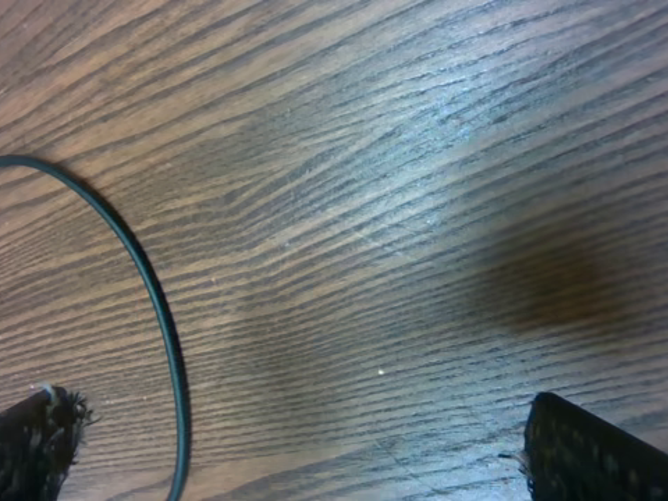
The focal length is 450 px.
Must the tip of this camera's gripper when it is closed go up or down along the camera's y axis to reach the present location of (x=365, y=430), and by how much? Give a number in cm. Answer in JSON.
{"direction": "down", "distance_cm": 2.3}

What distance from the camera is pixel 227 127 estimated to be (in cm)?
14.4

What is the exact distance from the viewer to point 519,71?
117 millimetres

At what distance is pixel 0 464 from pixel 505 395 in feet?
0.39

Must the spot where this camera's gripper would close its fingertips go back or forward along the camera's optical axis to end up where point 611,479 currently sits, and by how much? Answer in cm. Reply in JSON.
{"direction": "back", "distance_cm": 2.2}

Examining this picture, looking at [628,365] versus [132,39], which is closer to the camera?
[628,365]

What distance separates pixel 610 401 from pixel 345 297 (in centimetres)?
7.6

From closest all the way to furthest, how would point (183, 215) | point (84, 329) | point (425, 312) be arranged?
point (425, 312)
point (183, 215)
point (84, 329)

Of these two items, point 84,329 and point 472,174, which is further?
point 84,329

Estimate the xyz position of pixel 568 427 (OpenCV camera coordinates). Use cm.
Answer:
(4.2, 3.2, 8.4)

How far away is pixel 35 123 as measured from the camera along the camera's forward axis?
16.9cm

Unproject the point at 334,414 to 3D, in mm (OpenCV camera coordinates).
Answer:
(0, 53, 148)

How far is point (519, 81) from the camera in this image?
117 millimetres

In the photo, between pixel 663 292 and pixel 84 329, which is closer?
pixel 663 292

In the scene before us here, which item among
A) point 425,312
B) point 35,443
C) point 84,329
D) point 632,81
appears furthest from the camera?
point 84,329

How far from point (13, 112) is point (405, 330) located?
0.17 meters

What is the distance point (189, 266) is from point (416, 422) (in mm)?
91

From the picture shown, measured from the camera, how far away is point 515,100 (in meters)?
0.12

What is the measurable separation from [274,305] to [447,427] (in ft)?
0.21

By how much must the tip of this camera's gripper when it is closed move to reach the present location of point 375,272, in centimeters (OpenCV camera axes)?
(1.8, -2.8, 4.2)

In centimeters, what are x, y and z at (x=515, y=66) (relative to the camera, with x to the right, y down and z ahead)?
(4.6, -4.7, 11.7)

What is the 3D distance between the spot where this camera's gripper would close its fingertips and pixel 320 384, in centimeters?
5.4

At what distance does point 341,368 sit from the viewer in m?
0.14

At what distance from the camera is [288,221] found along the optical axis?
0.14 metres

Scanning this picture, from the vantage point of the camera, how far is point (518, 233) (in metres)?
0.12

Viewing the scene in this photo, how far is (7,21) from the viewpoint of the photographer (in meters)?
0.17

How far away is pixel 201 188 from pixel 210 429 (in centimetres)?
8.8
